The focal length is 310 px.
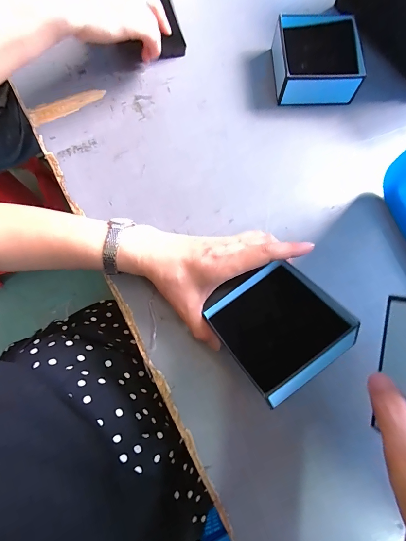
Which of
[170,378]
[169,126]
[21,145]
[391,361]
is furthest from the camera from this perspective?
[21,145]

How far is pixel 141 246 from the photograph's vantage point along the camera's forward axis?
0.29 m

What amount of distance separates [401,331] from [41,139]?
1.417ft

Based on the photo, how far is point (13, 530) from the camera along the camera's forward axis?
0.543 feet

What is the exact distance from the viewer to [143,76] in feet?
1.34

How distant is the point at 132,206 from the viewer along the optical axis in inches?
14.17

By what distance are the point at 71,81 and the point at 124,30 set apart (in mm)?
136

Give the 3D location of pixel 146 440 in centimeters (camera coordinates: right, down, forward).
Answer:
(-6.1, 18.5, 33.4)

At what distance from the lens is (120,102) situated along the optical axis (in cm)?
39.7

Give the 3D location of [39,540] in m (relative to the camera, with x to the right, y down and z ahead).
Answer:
(-0.092, 0.153, 0.173)

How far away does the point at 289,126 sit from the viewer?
0.40 metres

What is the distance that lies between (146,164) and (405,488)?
1.223 ft

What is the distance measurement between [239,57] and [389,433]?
1.520ft

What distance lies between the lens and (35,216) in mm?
304

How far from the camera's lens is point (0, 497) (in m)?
0.17

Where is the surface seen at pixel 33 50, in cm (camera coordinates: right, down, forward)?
(-15.2, -19.8, 27.8)

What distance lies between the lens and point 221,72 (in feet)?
1.36

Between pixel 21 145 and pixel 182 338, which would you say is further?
pixel 21 145

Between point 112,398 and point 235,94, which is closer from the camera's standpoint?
point 112,398

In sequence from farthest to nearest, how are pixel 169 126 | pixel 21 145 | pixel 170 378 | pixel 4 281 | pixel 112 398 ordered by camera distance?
1. pixel 4 281
2. pixel 21 145
3. pixel 169 126
4. pixel 112 398
5. pixel 170 378

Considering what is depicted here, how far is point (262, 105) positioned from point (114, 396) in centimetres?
40.6

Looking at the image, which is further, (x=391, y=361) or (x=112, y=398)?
(x=112, y=398)

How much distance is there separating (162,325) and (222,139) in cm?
24.0
